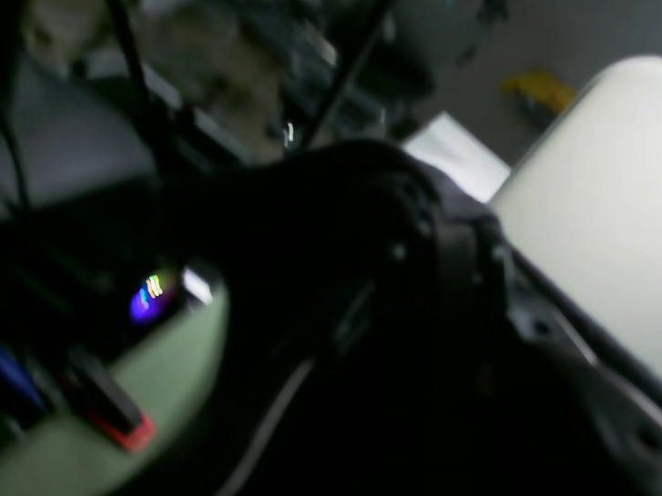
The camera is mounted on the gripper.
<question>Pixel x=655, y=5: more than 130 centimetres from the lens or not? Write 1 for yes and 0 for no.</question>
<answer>1</answer>
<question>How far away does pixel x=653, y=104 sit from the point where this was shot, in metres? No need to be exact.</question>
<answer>I'd say 0.48 metres.</answer>
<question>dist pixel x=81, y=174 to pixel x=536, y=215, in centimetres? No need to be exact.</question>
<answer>~48 centimetres</answer>
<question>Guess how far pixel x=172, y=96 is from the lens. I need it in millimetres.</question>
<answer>I'd estimate 1542 millimetres.</answer>
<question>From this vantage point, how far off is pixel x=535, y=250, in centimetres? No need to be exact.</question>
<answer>Depth: 61 centimetres.</answer>
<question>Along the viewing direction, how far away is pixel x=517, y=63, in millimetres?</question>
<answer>Close to 2557 millimetres.</answer>
